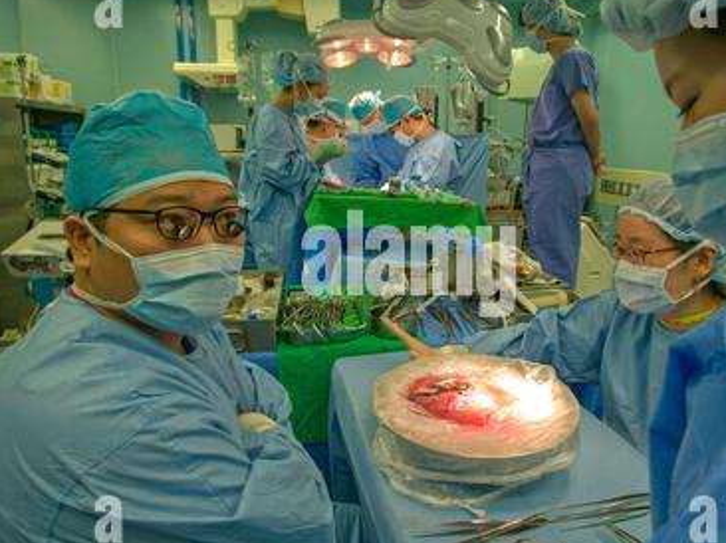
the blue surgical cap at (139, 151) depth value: 0.782 metres
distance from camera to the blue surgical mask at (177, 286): 0.796 metres
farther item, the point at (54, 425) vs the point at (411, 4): the point at (411, 4)
